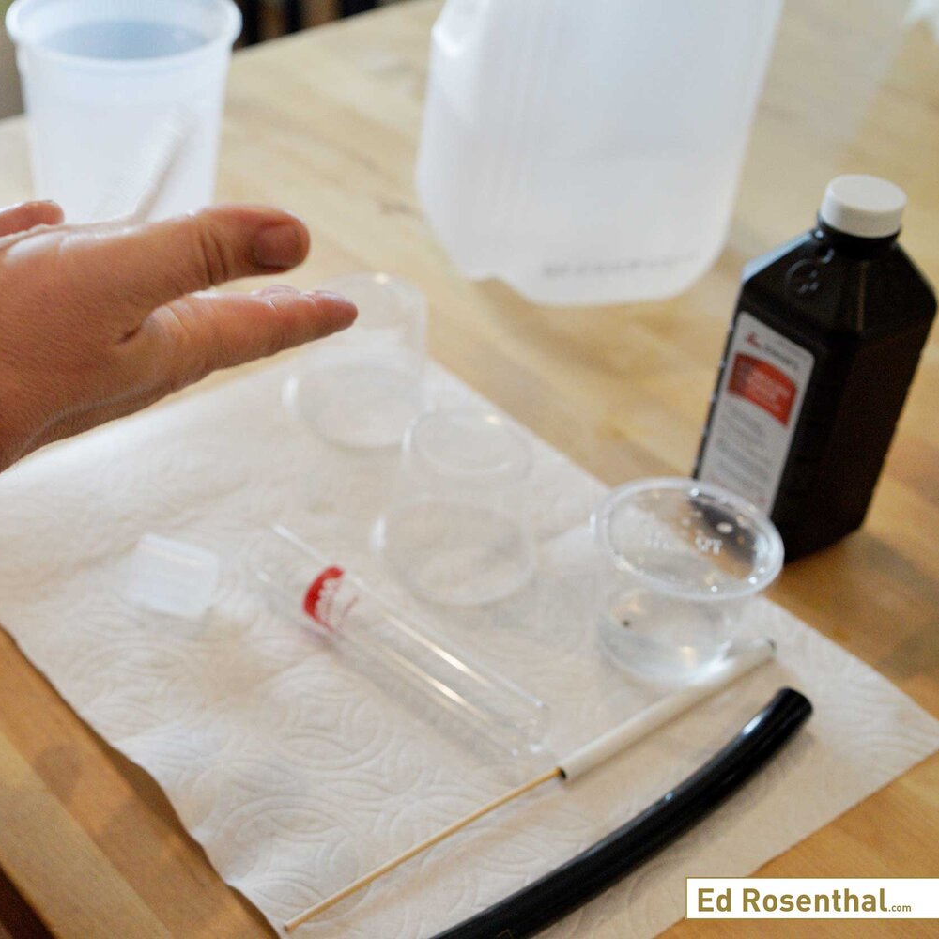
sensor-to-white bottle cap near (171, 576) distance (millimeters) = 611
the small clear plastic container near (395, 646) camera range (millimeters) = 596
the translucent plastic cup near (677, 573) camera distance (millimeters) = 606
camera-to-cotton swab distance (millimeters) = 558
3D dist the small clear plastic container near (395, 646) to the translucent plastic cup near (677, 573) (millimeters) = 92
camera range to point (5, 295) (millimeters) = 516
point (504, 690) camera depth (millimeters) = 582
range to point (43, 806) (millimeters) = 550
